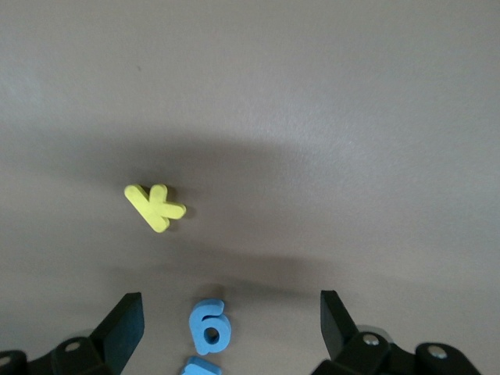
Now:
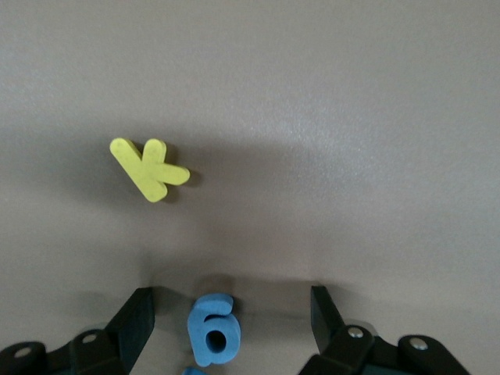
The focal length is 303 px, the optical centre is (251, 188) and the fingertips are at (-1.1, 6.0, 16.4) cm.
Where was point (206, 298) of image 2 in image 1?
[202, 303]
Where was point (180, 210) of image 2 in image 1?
[180, 236]
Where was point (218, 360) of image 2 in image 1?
[214, 350]
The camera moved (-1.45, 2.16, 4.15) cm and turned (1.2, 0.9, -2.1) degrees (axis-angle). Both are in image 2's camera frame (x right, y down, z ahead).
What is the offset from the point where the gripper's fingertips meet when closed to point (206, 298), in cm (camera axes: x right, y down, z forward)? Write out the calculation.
Match in image 1: (202, 303)
Lens distortion: small
Corrected for the turn = (202, 303) rotated by (-1.2, -0.9, 2.1) degrees = (192, 309)
Disparity in x = 192 - 206 = -14 px
Pixels from centre = 192 - 251 = -59 px
Depth = (focal length · move right - pixels from centre · move ahead) / disparity = (303 · (-1.45) - (-59) · 4.15) / (-14) = (-439.35 - (-244.85)) / (-14) = -194.5 / (-14) = 13.9 cm
Right of the camera = (x - centre x) · depth / focal length = (206 - 251) · 13.9 / 303 = -2.1 cm
Down from the camera = (y - centre y) · depth / focal length = (298 - 188) · 13.9 / 303 = 5.0 cm
Offset = (right, down, depth) - fingertips = (-2.1, 5.0, 13.9) - (-1.1, 6.0, 16.4) = (-1.0, -1.0, -2.5) cm
Would closing now pinch that exact spot? maybe
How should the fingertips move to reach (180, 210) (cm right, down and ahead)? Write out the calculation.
Match in image 1: (180, 236)
Lens distortion: small
Corrected for the turn = (180, 236) rotated by (-1.2, -0.9, 2.1) degrees = (173, 240)
Disparity in y = 240 - 210 = 30 px
Pixels from centre = 240 - 188 = 52 px
Depth = (focal length · move down - pixels from centre · move ahead) / disparity = (303 · 2.16 - 52 · 4.15) / 30 = (654.48 - 215.8) / 30 = 438.68 / 30 = 14.6 cm
Right of the camera = (x - centre x) · depth / focal length = (180 - 251) · 14.6 / 303 = -3.4 cm
Down from the camera = (y - centre y) · depth / focal length = (210 - 188) · 14.6 / 303 = 1.1 cm
Offset = (right, down, depth) - fingertips = (-3.4, 1.1, 14.6) - (-1.1, 6.0, 16.4) = (-2.3, -4.9, -1.8) cm
Would closing now pinch that exact spot? no
